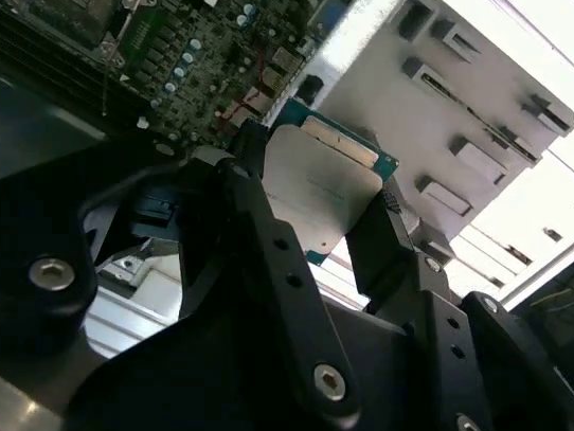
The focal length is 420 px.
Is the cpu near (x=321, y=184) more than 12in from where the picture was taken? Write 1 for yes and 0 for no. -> 0
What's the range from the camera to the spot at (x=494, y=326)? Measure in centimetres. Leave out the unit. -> 10.8
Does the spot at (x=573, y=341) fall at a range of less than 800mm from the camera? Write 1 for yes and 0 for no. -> 0
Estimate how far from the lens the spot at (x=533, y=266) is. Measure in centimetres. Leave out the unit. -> 46.8
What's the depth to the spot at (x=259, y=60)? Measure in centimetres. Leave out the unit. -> 33.2
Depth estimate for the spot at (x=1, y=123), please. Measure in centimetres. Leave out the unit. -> 35.1
